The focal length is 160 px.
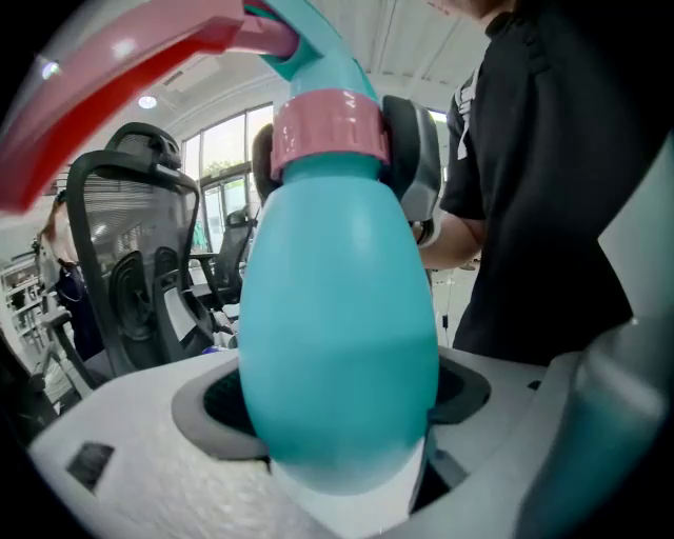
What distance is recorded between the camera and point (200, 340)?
453 millimetres

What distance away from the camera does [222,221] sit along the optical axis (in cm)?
391.9

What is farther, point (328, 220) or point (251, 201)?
point (251, 201)

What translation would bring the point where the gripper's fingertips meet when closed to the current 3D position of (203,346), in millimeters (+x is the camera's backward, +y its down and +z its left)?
(-350, 248, 514)

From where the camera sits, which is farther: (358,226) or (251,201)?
(251,201)

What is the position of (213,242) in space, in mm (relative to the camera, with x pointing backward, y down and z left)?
(-4072, -758, 3753)

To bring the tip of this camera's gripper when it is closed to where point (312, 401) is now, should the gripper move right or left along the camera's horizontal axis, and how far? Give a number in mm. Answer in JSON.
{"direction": "left", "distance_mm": 17}

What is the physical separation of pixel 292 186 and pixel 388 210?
0.045 metres

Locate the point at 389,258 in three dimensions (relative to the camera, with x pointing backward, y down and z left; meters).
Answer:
(-0.060, -0.004, -0.020)

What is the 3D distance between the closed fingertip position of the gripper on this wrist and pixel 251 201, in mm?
4645

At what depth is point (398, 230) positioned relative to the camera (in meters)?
0.066

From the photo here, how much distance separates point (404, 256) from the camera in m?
0.064

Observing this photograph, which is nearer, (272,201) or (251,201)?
(272,201)

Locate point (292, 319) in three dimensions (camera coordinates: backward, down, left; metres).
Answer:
(-0.055, 0.019, 0.016)

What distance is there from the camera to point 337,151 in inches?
2.40

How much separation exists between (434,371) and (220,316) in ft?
5.066

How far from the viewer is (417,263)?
0.068 m

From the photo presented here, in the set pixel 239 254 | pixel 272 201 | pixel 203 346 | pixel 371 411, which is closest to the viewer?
pixel 371 411

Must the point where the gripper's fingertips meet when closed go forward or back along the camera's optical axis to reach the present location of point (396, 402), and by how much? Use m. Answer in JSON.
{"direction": "back", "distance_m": 0.060}

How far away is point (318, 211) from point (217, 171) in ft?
18.211

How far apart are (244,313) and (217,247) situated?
17.796 feet

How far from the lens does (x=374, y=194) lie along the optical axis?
65 mm

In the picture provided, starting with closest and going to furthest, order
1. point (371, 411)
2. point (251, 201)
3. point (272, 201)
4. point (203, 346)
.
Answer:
point (371, 411) < point (272, 201) < point (203, 346) < point (251, 201)

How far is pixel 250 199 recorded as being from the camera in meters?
3.716

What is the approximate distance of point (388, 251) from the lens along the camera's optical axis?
0.061 m

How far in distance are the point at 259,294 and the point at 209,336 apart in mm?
673

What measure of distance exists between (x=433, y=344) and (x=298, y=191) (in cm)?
9.3
